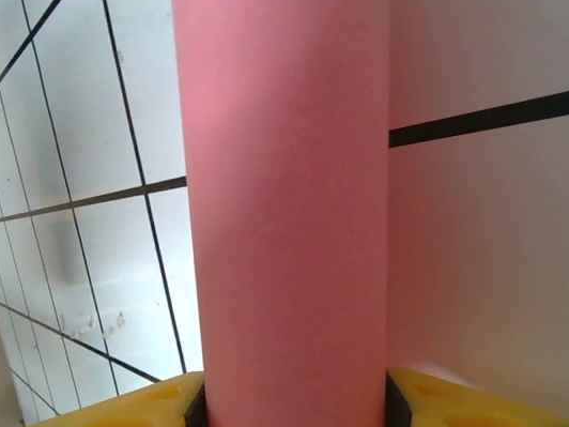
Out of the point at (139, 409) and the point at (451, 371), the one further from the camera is the point at (451, 371).
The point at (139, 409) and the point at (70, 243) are 9 inches apart.
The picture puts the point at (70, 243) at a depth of 11 inches.
